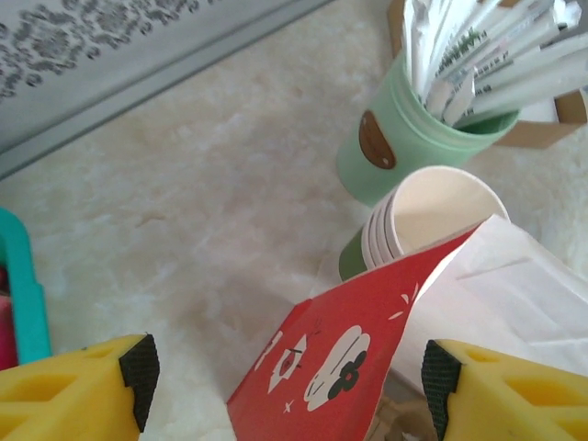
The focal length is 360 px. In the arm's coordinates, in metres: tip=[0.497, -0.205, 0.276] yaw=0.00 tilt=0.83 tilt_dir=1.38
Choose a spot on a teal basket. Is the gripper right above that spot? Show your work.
Teal basket: pixel (29, 314)
Going straight down, the gripper lands at: (235, 356)
Error right in the image ≈ -0.133 m
Error up in the image ≈ 0.023 m
Image right, in the arm's axes = (cos(yaw), sin(yaw)) = (cos(0.00), sin(0.00)) = (1.000, 0.000)
Image up, in the arm's axes = (-sin(yaw), cos(yaw)) = (0.000, 1.000)
Move = error right × image right + error up × image up = -0.133 × (1.000, 0.000) + 0.023 × (0.000, 1.000) = (-0.133, 0.023) m
Goal = tip + move = (0.497, -0.205) + (-0.133, 0.023) = (0.364, -0.182) m
Length of the move = √((-0.133)² + 0.023²) = 0.135 m
Lined up (within 0.02 m)? 0.135 ≥ 0.02, so no
